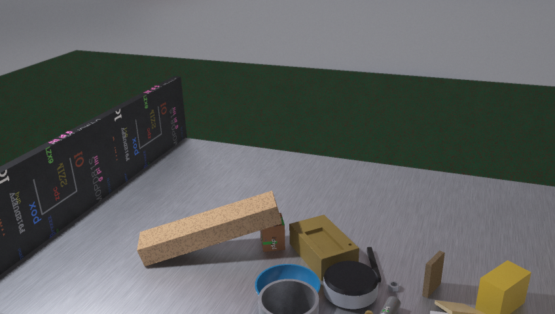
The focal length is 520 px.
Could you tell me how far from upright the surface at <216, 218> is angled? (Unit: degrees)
76
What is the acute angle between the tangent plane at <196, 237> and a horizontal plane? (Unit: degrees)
90
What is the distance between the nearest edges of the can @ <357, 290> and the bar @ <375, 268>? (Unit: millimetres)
10
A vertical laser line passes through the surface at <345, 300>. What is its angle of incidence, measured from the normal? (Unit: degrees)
90
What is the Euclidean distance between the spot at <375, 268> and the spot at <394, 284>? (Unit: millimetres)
44
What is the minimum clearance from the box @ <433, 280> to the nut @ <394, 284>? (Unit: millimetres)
37
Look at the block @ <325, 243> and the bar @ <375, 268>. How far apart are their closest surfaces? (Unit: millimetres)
23
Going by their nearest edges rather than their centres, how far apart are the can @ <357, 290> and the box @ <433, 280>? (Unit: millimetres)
70
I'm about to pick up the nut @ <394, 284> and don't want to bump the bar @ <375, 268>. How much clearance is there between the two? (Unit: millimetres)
15
